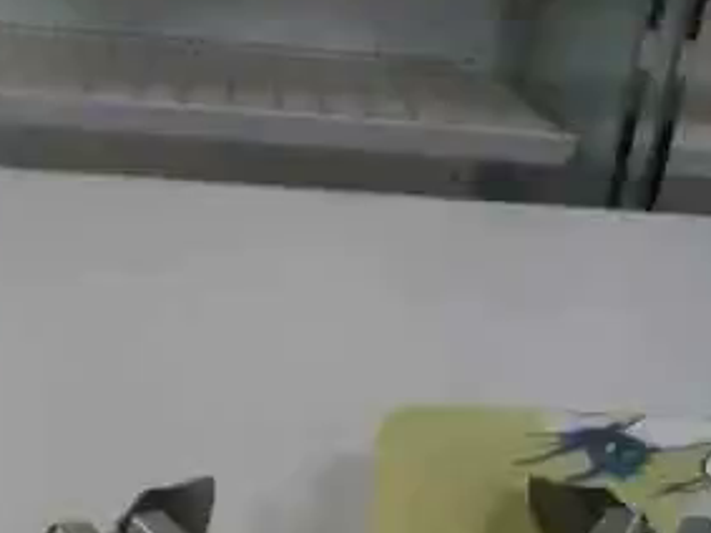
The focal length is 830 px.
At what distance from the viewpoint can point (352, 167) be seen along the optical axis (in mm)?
1354

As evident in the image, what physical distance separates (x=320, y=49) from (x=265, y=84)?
24.8 cm

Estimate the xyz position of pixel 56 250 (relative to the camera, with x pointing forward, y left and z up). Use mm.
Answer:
(404, 148, 8)

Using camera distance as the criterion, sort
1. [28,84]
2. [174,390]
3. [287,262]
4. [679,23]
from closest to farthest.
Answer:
[174,390] → [287,262] → [679,23] → [28,84]

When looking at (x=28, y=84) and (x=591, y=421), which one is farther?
(x=28, y=84)

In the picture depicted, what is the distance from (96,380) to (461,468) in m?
0.144

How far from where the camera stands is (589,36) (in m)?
1.012

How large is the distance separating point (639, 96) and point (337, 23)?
1.827 feet

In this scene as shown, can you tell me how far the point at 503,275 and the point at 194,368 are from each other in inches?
7.26

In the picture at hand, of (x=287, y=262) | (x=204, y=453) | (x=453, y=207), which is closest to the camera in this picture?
(x=204, y=453)

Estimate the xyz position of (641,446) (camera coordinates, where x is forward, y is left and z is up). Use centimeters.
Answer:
(23.9, -8.2, -5.2)

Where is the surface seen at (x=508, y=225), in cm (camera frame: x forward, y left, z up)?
(50.9, -9.2, 2.5)

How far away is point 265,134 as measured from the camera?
985 millimetres

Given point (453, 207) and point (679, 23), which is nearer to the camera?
point (453, 207)

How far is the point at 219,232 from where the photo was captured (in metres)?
0.448

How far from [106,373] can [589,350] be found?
20.5cm

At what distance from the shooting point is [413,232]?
0.478m

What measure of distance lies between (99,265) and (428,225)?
0.640ft

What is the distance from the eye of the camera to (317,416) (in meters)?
0.298

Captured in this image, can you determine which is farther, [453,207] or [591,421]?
[453,207]

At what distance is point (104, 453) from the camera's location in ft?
0.869

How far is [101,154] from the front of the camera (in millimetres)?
1313

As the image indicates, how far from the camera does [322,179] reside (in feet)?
4.475
